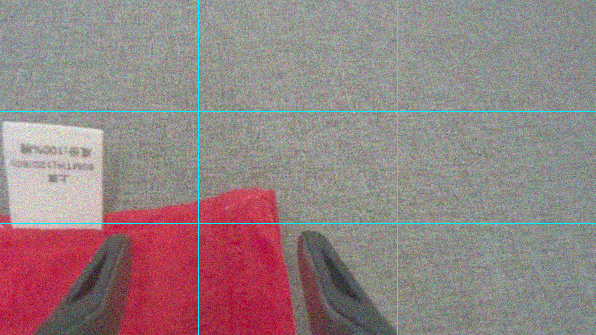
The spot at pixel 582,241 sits sixteen centimetres from the camera.
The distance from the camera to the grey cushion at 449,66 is twenty centimetres.
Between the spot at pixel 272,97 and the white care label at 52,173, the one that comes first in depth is the white care label at 52,173.
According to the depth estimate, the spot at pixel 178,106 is sixteen centimetres from the camera.
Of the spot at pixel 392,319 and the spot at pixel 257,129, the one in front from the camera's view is the spot at pixel 392,319.
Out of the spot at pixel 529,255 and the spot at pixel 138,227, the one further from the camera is the spot at pixel 529,255.
